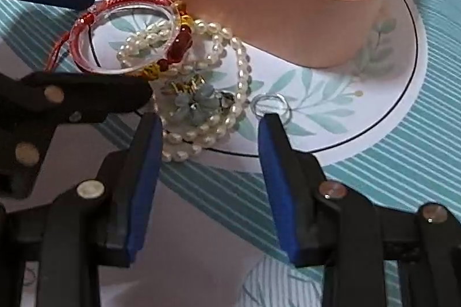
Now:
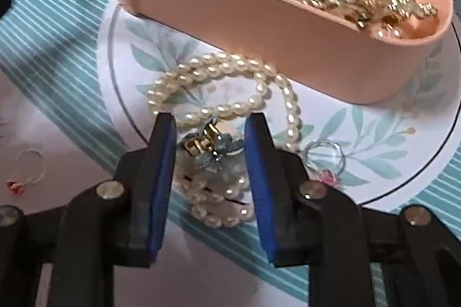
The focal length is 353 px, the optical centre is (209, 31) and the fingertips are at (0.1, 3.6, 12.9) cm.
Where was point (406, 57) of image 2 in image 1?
[356, 28]
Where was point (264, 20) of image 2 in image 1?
out of view
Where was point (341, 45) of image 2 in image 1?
[294, 13]
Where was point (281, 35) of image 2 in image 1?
[241, 3]
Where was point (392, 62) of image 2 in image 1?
[343, 32]
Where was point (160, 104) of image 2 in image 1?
[128, 58]
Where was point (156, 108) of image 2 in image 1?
[125, 60]
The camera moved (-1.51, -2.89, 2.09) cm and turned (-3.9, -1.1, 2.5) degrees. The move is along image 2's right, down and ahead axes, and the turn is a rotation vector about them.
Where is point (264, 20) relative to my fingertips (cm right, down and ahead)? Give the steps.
Match in image 1: out of view, so can't triangulate
Estimated depth ~ 13.8 cm
Right of the camera = (x - centre x) * depth / focal length = (264 - 209) * 13.8 / 353 = 2.2 cm
Down from the camera = (y - centre y) * depth / focal length = (20 - 31) * 13.8 / 353 = -0.4 cm
Offset = (right, down, depth) - fingertips = (2.2, -0.4, 13.8) - (0.1, 3.6, 12.9) = (2.1, -4.0, 0.9) cm
Between the fingers? no
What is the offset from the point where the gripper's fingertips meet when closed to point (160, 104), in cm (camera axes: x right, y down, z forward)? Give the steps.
Match in image 1: (128, 58)
Lens distortion: small
With the camera's turn undone = (128, 58) rotated by (3.9, 1.1, -2.5) degrees = (136, 37)
Parallax in y = 37 - 104 = -67 px
Pixels from centre = 37 - 31 = 6 px
Depth = (focal length * move down - pixels from centre * move ahead) / parallax = (353 * (-2.89) - 6 * 2.09) / (-67) = (-1020.17 - 12.54) / (-67) = -1032.71 / (-67) = 15.4 cm
Right of the camera = (x - centre x) * depth / focal length = (160 - 209) * 15.4 / 353 = -2.1 cm
Down from the camera = (y - centre y) * depth / focal length = (104 - 31) * 15.4 / 353 = 3.2 cm
Offset = (right, down, depth) - fingertips = (-2.1, 3.2, 15.4) - (0.1, 3.6, 12.9) = (-2.2, -0.4, 2.5) cm
Between the fingers? no
